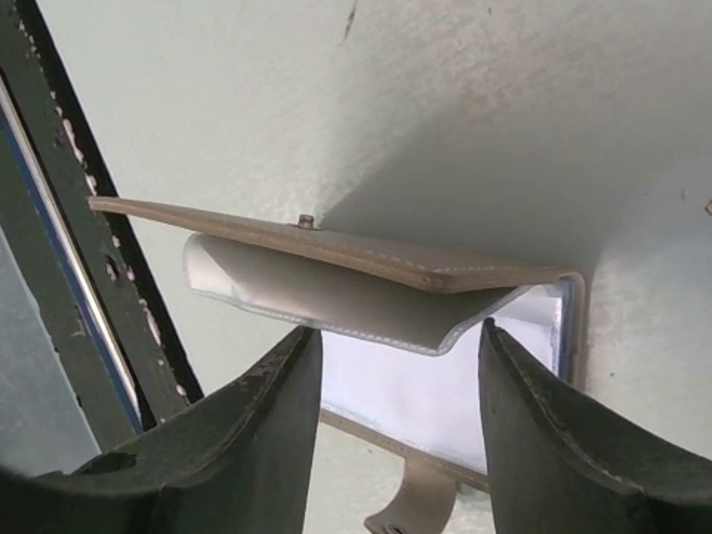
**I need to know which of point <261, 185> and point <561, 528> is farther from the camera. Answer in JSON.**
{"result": "point <261, 185>"}

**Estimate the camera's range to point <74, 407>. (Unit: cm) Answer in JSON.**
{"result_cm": 41.8}

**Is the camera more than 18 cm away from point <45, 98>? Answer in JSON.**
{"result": true}

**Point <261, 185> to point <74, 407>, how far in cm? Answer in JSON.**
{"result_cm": 25.5}

